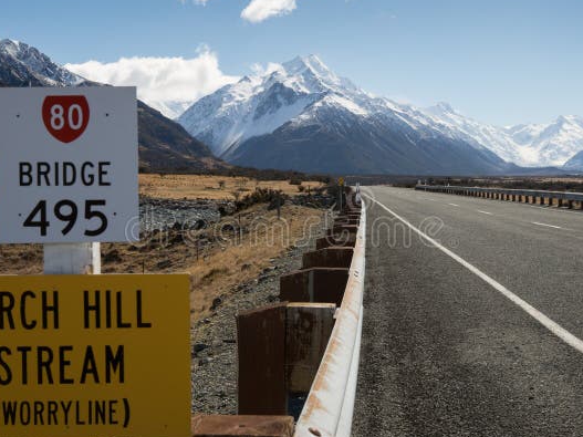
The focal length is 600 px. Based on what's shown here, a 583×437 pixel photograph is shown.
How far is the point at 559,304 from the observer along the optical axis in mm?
6666

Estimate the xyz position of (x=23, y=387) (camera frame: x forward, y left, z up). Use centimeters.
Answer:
(226, 101, -64)

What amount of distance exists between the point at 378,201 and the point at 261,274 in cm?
2479

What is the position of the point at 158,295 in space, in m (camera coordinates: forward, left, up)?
(2.23, 0.50, -0.29)

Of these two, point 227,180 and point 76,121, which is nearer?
point 76,121

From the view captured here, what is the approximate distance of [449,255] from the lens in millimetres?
11149

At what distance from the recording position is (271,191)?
3621cm

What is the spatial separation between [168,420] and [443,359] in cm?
309

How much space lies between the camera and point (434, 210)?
25.1 meters

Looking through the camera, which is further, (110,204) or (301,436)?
(110,204)

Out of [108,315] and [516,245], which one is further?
[516,245]

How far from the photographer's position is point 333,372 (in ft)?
8.64

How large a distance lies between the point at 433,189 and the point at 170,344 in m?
63.8

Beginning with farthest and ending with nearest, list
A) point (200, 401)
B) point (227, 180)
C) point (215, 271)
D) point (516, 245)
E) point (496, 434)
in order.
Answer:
point (227, 180)
point (215, 271)
point (516, 245)
point (200, 401)
point (496, 434)

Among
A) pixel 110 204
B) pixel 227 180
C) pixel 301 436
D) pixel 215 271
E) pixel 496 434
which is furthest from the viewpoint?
pixel 227 180

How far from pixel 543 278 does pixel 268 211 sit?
20.8 metres

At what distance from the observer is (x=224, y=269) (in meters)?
16.0

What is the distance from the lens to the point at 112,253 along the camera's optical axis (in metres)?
23.5

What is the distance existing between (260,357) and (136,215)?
1.34 m

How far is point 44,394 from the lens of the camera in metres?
2.26

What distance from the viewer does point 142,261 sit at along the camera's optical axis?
889 inches

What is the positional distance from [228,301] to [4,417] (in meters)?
8.27

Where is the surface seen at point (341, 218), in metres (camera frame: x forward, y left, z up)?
(12.46, -1.04, 0.00)
